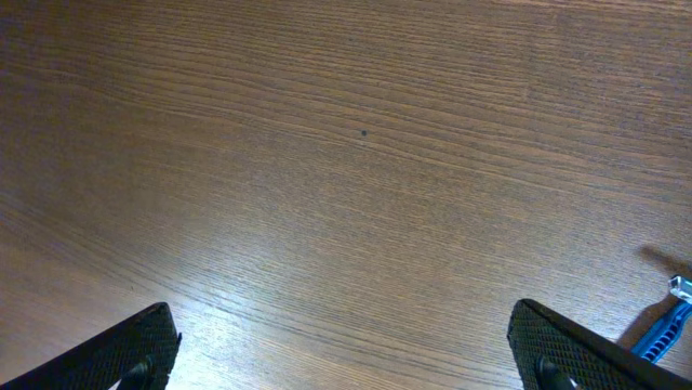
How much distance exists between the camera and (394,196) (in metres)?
0.252

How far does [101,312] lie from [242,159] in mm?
238

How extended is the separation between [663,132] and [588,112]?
4.1 cm

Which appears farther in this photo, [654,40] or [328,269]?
[328,269]

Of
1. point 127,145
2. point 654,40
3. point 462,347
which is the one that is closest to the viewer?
point 654,40

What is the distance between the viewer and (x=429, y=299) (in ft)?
0.848

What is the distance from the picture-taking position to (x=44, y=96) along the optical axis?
32.5 cm

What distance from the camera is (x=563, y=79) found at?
0.690ft

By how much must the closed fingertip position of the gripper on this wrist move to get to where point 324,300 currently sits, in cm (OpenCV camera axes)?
(-1.7, 5.1, 18.8)

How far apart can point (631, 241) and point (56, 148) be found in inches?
18.71

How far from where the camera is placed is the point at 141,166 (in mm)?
309

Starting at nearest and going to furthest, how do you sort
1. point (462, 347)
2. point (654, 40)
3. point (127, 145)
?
point (654, 40)
point (462, 347)
point (127, 145)

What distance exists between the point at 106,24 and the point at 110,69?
0.036 m

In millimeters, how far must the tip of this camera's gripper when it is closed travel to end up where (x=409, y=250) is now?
168

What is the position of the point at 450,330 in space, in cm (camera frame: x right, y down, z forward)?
(7.7, 10.0, 25.9)

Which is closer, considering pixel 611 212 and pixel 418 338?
pixel 611 212

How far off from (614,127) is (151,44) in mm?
338

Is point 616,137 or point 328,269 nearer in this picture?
point 616,137

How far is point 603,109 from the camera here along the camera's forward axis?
0.207m

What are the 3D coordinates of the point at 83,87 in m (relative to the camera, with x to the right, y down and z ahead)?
(-0.235, -0.097, 0.310)

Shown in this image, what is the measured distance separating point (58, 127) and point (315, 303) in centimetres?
29.1

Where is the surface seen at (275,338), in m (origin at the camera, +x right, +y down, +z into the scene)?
(-0.062, 0.124, 0.303)

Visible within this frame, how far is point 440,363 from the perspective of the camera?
0.266m

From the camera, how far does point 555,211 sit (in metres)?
0.225

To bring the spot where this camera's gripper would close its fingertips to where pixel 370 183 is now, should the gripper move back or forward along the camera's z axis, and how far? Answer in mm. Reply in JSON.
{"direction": "forward", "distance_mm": 160}

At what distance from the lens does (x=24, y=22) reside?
315 mm

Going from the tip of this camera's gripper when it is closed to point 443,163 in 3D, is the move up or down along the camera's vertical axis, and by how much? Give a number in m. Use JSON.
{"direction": "up", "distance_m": 0.056}
